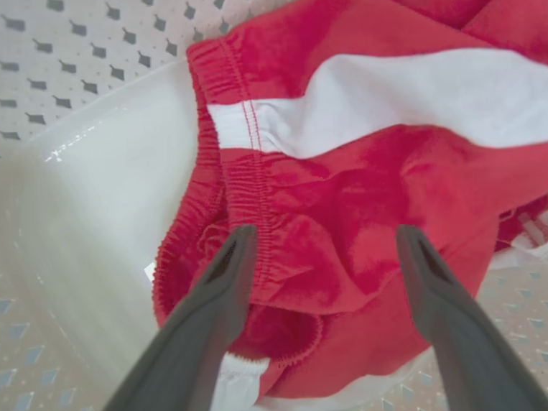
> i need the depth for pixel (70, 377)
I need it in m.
Roughly 0.193 meters.
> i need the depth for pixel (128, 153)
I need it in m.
Roughly 0.195 meters.
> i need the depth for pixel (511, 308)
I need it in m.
Roughly 0.149 meters.
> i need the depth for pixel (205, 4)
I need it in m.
Roughly 0.158 meters.
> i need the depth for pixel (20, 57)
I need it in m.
Roughly 0.145 meters.
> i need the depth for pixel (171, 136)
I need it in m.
Roughly 0.197 meters.
